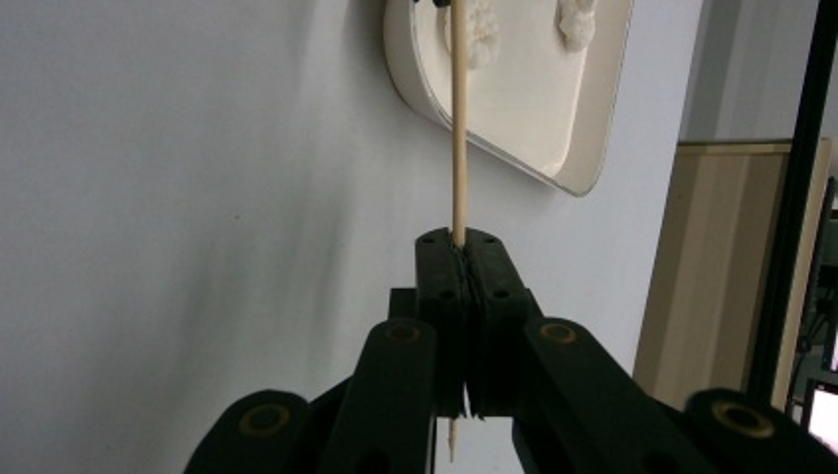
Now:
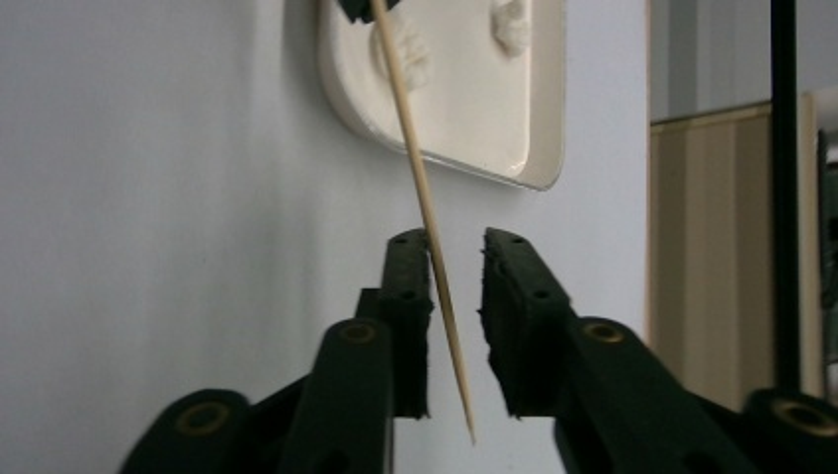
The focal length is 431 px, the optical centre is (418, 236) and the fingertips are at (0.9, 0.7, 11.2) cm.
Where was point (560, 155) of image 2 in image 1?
[600, 160]
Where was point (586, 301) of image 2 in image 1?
[589, 314]
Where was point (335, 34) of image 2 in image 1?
out of view
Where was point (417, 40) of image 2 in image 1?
[487, 16]
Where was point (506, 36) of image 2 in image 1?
[570, 28]
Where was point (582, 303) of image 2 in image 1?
[581, 315]
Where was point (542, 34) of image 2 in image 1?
[603, 32]
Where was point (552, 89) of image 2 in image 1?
[603, 93]
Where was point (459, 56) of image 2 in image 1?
[521, 41]
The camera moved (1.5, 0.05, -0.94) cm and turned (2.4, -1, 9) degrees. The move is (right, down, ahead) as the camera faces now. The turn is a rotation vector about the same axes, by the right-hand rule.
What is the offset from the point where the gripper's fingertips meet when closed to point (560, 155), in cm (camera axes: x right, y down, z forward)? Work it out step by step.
Same point in image 1: (600, 160)
Lens distortion: small
With the camera's turn undone = (600, 160) rotated by (-2.4, 1, -9) degrees = (595, 150)
Disparity in x = 595 − 560 = 35 px
Pixels from centre = 595 − 418 = 177 px
Depth = (focal length × move right − pixels from centre × move ahead) / disparity = (431 × 1.5 − 177 × (-0.94)) / 35 = (646.5 − (-166.38)) / 35 = 812.88 / 35 = 23.2 cm
Right of the camera = (x − centre x) × depth / focal length = (560 − 418) × 23.2 / 431 = 7.6 cm
Down from the camera = (y − centre y) × depth / focal length = (155 − 236) × 23.2 / 431 = -4.4 cm
Offset = (right, down, depth) − fingertips = (7.6, -4.4, 23.2) − (0.9, 0.7, 11.2) = (6.7, -5.1, 12.0) cm
Is that point where the fingertips would close? no
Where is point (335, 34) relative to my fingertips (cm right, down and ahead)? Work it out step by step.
Same point in image 1: out of view, so can't triangulate
Estimated depth ≈ 12.0 cm
Right of the camera = (x − centre x) × depth / focal length = (335 − 418) × 12.0 / 431 = -2.3 cm
Down from the camera = (y − centre y) × depth / focal length = (34 − 236) × 12.0 / 431 = -5.6 cm
Offset = (right, down, depth) − fingertips = (-2.3, -5.6, 12.0) − (0.9, 0.7, 11.2) = (-3.2, -6.3, 0.8) cm
Is that point where the fingertips would close? no
